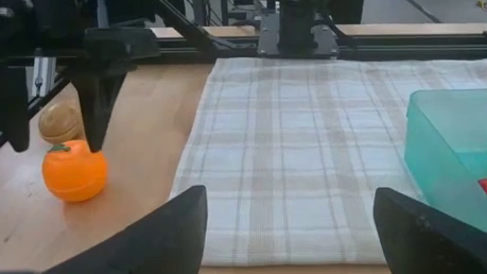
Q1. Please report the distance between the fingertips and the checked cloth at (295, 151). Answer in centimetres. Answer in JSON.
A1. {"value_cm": 25.5}

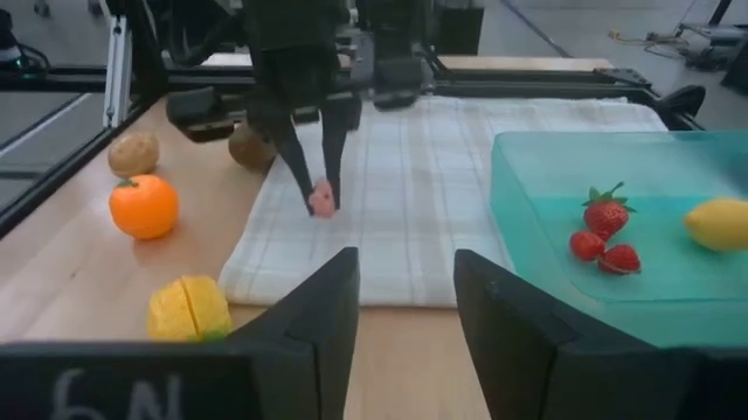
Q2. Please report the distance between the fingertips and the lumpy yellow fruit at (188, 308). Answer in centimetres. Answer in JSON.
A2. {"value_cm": 17.9}

